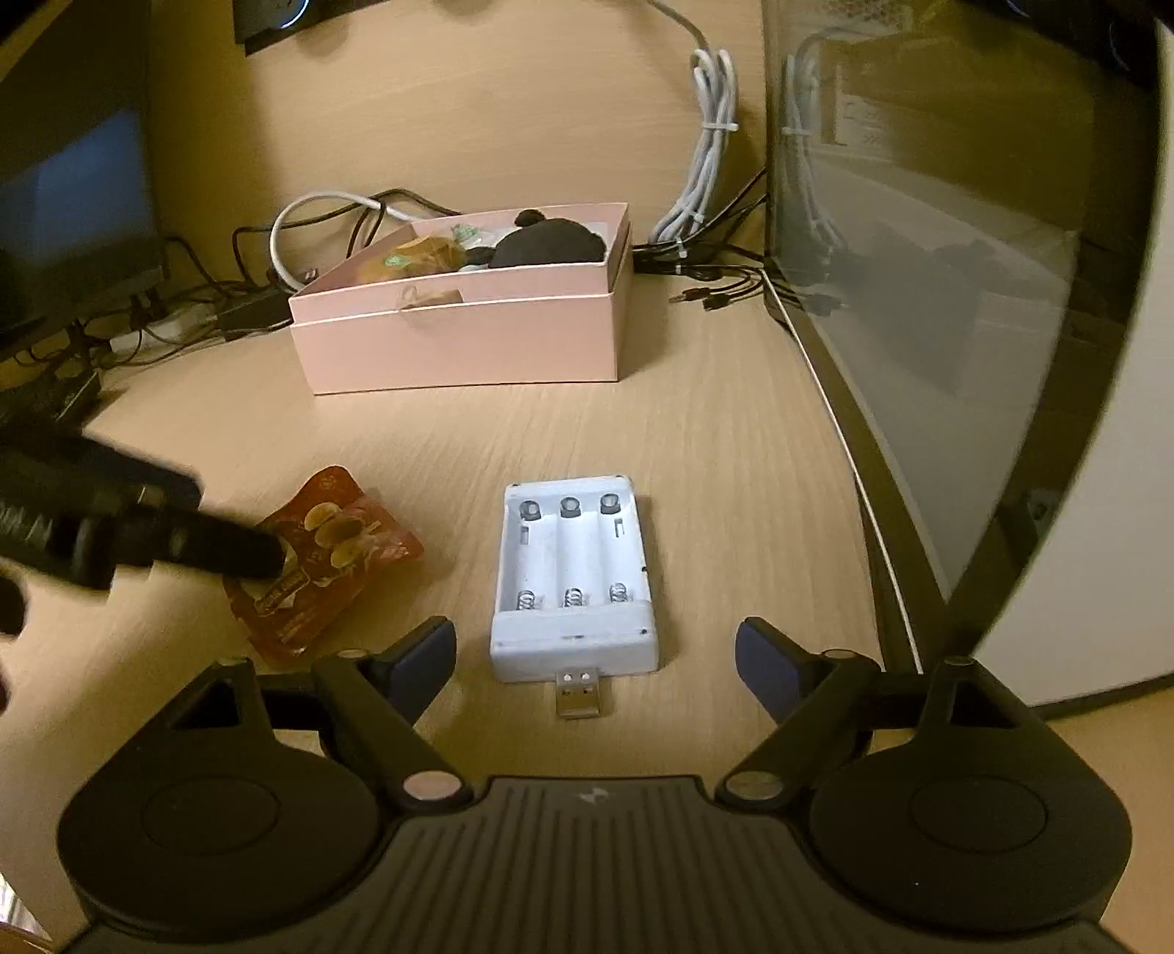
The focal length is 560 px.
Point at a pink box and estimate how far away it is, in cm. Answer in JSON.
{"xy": [470, 337], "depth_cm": 28.4}
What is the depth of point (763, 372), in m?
0.300
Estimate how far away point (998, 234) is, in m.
0.086
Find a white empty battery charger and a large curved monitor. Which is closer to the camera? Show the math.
White empty battery charger: at (573, 580), depth ≈ 18.0 cm
Large curved monitor: at (954, 293), depth ≈ 11.2 cm
Comparison: 11.2 < 18.0
Answer: large curved monitor
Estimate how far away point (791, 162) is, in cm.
27.9
